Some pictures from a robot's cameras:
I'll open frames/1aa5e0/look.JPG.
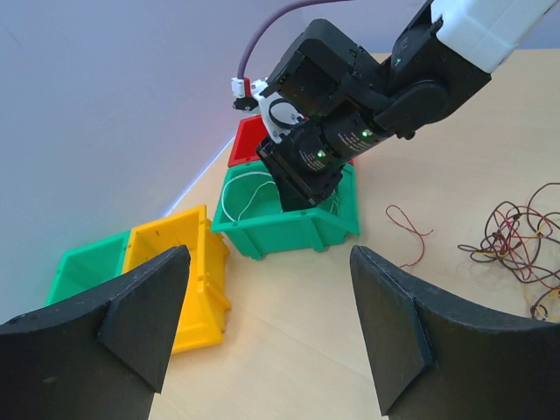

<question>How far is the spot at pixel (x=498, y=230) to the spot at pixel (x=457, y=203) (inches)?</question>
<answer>2.7</answer>
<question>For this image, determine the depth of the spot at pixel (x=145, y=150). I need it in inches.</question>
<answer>22.5</answer>
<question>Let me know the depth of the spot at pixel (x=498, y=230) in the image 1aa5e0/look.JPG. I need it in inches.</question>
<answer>14.5</answer>
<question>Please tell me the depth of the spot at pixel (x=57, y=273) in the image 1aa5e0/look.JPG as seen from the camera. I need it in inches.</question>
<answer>19.1</answer>
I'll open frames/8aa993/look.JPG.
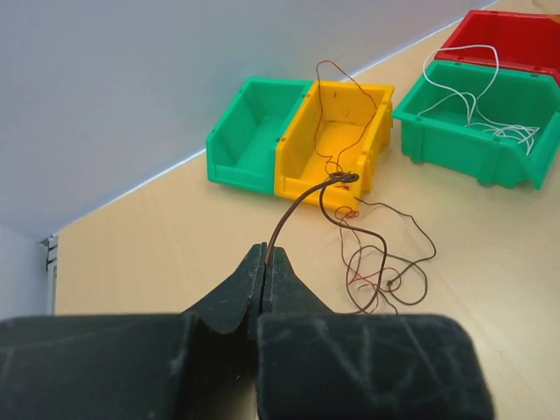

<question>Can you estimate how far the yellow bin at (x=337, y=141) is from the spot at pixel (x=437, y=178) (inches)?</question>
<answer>6.3</answer>
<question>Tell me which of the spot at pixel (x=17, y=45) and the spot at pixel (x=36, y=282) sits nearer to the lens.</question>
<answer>spot at pixel (x=17, y=45)</answer>
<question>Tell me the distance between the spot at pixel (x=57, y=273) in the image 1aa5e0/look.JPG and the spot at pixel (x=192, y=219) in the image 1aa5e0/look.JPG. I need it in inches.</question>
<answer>8.4</answer>
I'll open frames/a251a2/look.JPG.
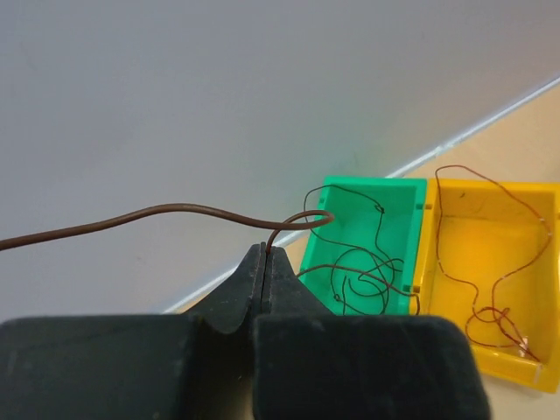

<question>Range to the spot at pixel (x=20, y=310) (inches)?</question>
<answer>16.7</answer>
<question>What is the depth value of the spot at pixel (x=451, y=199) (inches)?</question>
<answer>14.4</answer>
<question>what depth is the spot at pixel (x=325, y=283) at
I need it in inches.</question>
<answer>16.8</answer>
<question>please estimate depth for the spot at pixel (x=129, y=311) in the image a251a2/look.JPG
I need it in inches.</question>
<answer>20.3</answer>
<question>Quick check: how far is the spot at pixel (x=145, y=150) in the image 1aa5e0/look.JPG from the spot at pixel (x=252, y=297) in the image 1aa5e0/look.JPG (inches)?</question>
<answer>12.4</answer>
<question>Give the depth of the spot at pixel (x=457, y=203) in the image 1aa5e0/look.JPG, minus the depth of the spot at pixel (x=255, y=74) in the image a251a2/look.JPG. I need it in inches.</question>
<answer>5.2</answer>
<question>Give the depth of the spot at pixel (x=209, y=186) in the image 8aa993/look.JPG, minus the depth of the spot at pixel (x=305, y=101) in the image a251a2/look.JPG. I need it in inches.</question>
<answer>9.0</answer>
